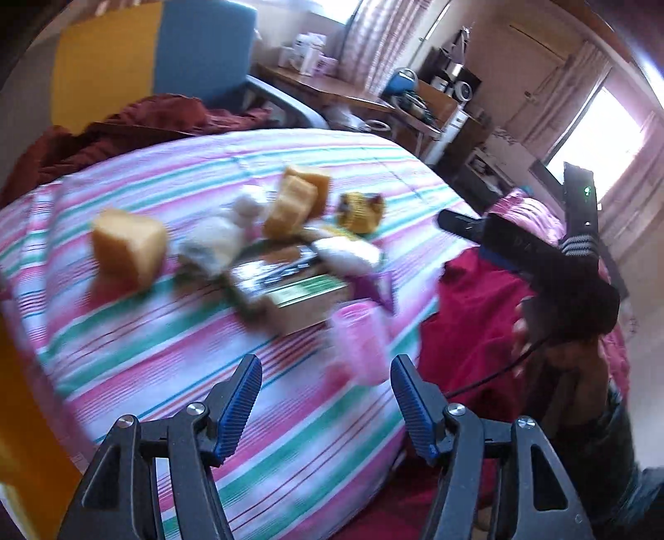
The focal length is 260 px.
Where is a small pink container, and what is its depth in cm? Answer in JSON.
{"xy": [360, 338], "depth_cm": 18.5}
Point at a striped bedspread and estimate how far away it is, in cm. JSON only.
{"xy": [321, 439], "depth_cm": 18.2}
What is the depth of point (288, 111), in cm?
63.6
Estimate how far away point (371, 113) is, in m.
1.080
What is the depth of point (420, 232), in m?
0.410
